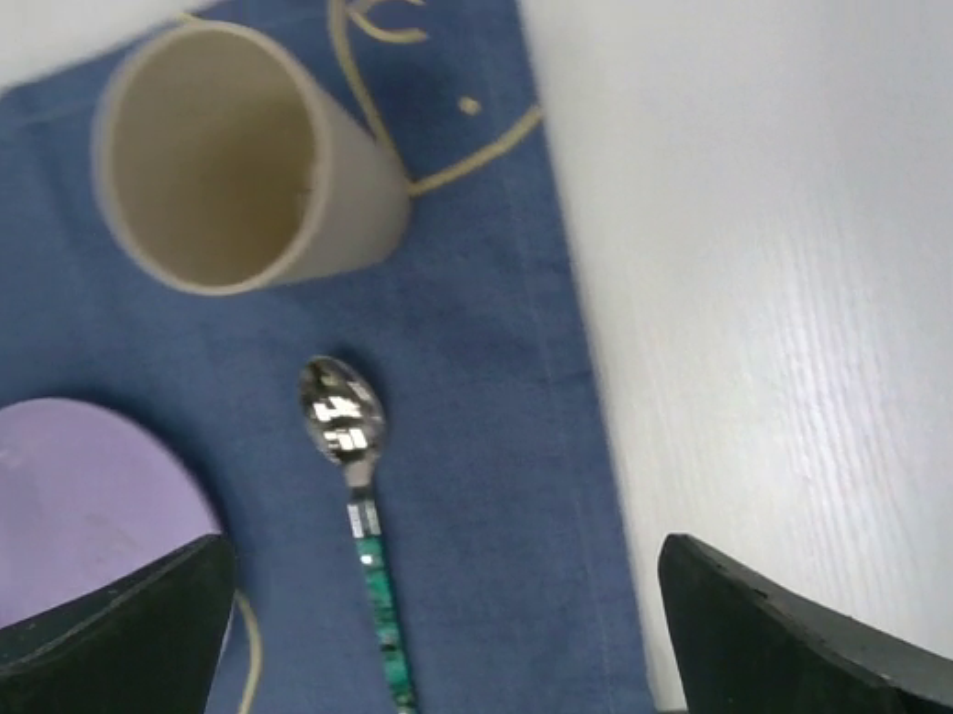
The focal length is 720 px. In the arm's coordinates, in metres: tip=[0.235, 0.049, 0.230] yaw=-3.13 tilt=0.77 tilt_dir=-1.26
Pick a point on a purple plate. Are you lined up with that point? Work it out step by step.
Purple plate: pixel (61, 498)
Spot straight below the gripper: (568, 426)
Error right in the image: about -0.304 m
Error up in the image: about -0.057 m
Image right, in the arm's axes = (cos(yaw), sin(yaw)) = (cos(-3.13), sin(-3.13)) = (-1.000, -0.012)
Image up, in the arm's axes = (-sin(yaw), cos(yaw)) = (0.012, -1.000)
Move = error right * image right + error up * image up = -0.304 * (-1.000, -0.012) + (-0.057) * (0.012, -1.000) = (0.303, 0.061) m
New position = tip + move = (0.235, 0.049) + (0.303, 0.061) = (0.538, 0.110) m
Length of the move = sqrt(0.303^2 + 0.061^2) = 0.309 m
Lined up (within 0.02 m)? 0.309 >= 0.02, so no
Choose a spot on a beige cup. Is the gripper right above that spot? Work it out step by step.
Beige cup: pixel (239, 182)
Spot straight below the gripper: (568, 426)
Error right in the image: about -0.138 m
Error up in the image: about 0.108 m
Image right, in the arm's axes = (cos(yaw), sin(yaw)) = (cos(-3.13), sin(-3.13)) = (-1.000, -0.012)
Image up, in the arm's axes = (-sin(yaw), cos(yaw)) = (0.012, -1.000)
Move = error right * image right + error up * image up = -0.138 * (-1.000, -0.012) + 0.108 * (0.012, -1.000) = (0.139, -0.106) m
New position = tip + move = (0.235, 0.049) + (0.139, -0.106) = (0.374, -0.057) m
Length of the move = sqrt(0.139^2 + (-0.106)^2) = 0.175 m
Lined up (within 0.02 m)? 0.175 >= 0.02, so no
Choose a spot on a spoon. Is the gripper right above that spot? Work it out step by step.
Spoon: pixel (342, 410)
Spot straight below the gripper: (568, 426)
Error right in the image: about -0.110 m
Error up in the image: about 0.005 m
Image right, in the arm's axes = (cos(yaw), sin(yaw)) = (cos(-3.13), sin(-3.13)) = (-1.000, -0.012)
Image up, in the arm's axes = (-sin(yaw), cos(yaw)) = (0.012, -1.000)
Move = error right * image right + error up * image up = -0.110 * (-1.000, -0.012) + 0.005 * (0.012, -1.000) = (0.110, -0.004) m
New position = tip + move = (0.235, 0.049) + (0.110, -0.004) = (0.345, 0.045) m
Length of the move = sqrt(0.110^2 + (-0.004)^2) = 0.110 m
Lined up (within 0.02 m)? 0.110 >= 0.02, so no
